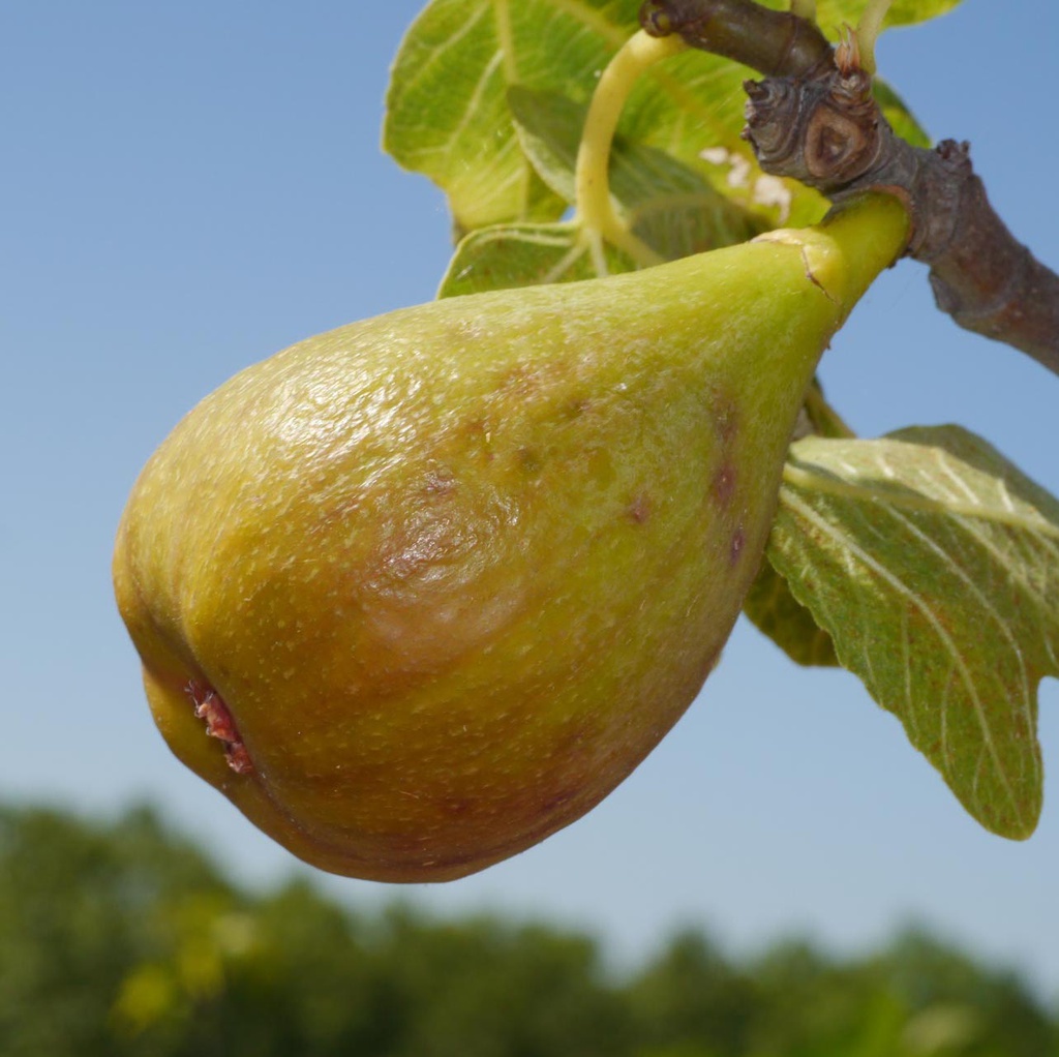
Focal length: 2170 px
I'd like to know the width of the fig fruit. No need to be exact.
=> About 43 mm.
How long is the fig fruit? No need to be exact.
=> About 72 mm.
